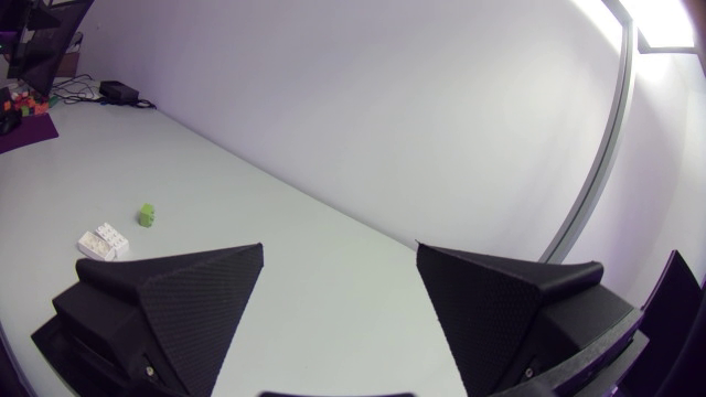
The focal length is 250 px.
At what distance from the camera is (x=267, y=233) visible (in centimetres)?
53.5

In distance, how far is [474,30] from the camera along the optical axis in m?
0.59

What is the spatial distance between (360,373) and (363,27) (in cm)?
84.0

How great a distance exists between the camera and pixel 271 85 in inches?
29.50

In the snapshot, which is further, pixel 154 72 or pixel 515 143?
pixel 154 72

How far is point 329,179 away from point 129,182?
1.923 feet

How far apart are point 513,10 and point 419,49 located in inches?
15.49

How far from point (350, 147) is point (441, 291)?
0.69m

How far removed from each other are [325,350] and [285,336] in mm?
67

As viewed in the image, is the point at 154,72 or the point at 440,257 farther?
the point at 154,72

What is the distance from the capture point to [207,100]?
2.635ft

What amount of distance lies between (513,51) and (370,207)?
0.71 metres

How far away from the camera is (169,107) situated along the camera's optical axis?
84.2 centimetres

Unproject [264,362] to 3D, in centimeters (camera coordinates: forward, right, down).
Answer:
(26.3, -10.6, 23.6)

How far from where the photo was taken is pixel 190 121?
0.84m

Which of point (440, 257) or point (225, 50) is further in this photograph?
point (225, 50)

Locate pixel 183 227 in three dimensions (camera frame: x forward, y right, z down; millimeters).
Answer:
(411, -309, 81)

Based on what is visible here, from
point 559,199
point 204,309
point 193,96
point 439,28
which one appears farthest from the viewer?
point 193,96

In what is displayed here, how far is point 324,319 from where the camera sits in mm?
387

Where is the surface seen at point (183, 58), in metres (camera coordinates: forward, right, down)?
(0.770, -0.648, -0.513)

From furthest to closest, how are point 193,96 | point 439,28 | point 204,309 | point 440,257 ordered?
point 193,96
point 439,28
point 440,257
point 204,309

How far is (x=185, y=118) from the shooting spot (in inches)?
33.10

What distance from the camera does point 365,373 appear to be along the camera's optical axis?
30.8 centimetres
